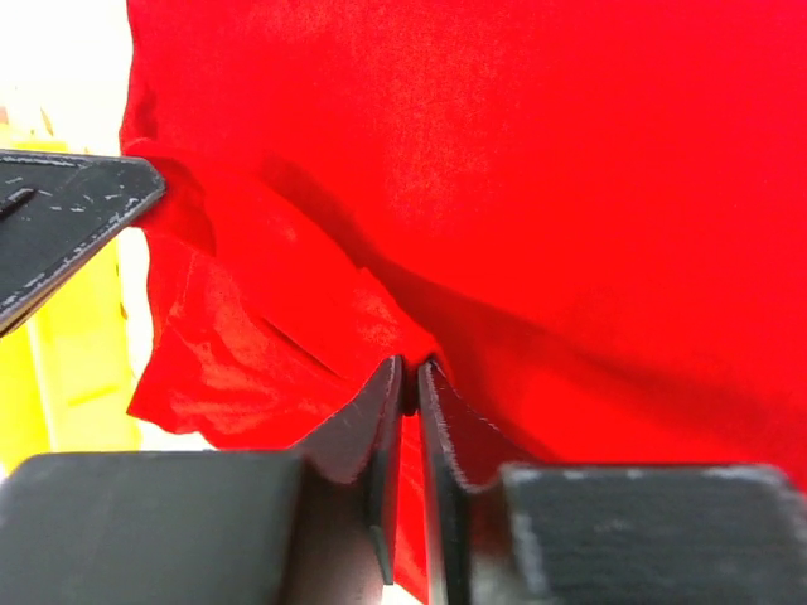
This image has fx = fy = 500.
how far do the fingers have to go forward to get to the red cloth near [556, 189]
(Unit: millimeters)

approximately 44 mm

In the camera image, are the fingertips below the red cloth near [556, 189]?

yes

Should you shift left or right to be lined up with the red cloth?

right

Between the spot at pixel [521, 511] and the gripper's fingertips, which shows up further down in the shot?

the spot at pixel [521, 511]

